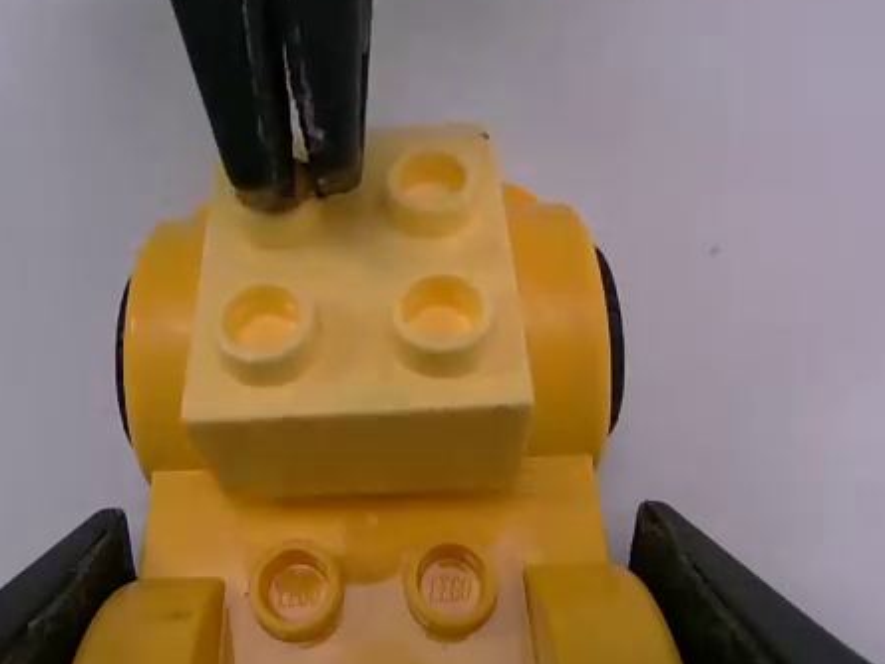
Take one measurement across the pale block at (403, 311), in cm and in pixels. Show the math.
Actual size ~ 3.2 cm
Edge pixels: (197, 322), (520, 306)
Size in pixels = sqrt((520 - 197)**2 + (322 - 306)**2) = 323 px
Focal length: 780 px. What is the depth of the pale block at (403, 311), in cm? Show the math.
Depth = focal length * actual size / size in pixels = 780 * 3.2 / 323 = 7.7 cm
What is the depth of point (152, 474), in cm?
9.0
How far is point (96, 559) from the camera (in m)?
0.08
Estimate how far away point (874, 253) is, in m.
0.13
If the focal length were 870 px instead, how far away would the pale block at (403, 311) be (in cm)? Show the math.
Depth = focal length * actual size / size in pixels = 870 * 3.2 / 323 = 8.6 cm
